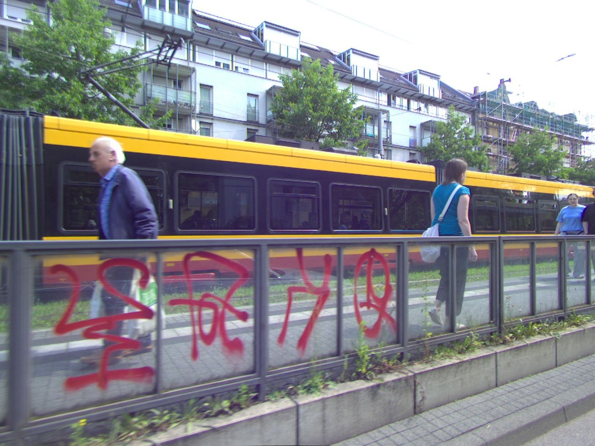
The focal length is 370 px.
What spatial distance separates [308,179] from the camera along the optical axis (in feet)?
30.4

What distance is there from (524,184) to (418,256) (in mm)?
13301

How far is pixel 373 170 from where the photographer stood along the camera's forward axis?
10.4m

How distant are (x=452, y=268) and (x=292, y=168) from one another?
19.1 feet

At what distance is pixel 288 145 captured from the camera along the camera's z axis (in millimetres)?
9028

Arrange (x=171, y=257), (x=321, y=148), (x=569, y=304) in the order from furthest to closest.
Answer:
(x=321, y=148)
(x=569, y=304)
(x=171, y=257)

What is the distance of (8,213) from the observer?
6.25 metres

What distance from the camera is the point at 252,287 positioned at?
8182 millimetres

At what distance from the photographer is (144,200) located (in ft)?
8.96

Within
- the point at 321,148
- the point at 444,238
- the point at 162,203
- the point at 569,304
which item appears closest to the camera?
the point at 162,203

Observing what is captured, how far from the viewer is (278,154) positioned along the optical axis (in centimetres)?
889

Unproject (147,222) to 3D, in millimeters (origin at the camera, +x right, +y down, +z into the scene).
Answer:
(-1128, -1, 2737)

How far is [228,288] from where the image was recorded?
7959mm

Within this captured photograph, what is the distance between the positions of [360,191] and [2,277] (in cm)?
1035

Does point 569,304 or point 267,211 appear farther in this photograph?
point 267,211

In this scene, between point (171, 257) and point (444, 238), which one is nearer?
point (171, 257)

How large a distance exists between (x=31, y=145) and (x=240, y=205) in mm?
5329

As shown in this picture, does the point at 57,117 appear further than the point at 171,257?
Yes

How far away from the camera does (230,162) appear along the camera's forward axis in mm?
8137

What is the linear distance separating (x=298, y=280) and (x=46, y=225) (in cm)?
536

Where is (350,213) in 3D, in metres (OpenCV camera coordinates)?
(1.47, -0.25, 10.21)

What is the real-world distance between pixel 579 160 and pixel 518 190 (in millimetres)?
48634

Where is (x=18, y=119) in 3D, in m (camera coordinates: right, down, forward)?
(-4.84, -1.74, 6.31)
